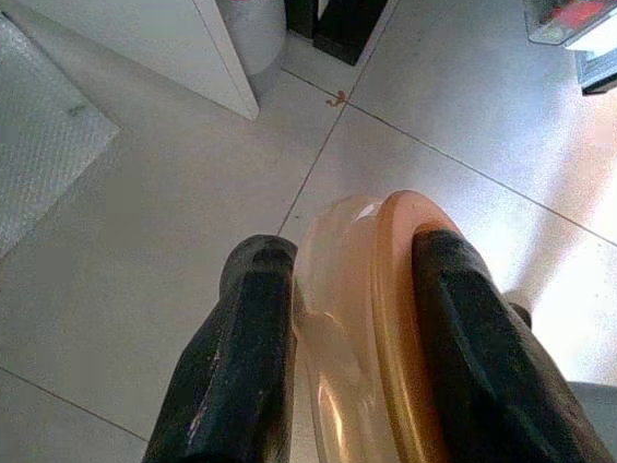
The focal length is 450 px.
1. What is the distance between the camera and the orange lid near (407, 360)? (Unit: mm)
around 63 mm
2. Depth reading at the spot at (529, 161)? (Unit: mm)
around 688 mm
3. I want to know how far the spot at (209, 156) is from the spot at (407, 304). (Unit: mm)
around 654 mm
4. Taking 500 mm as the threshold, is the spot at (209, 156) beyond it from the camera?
yes
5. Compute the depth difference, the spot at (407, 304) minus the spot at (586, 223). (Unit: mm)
around -617 mm
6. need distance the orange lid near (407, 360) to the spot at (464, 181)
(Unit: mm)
around 672 mm
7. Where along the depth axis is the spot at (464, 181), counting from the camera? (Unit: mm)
around 688 mm
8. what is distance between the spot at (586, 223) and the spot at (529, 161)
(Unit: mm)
around 134 mm
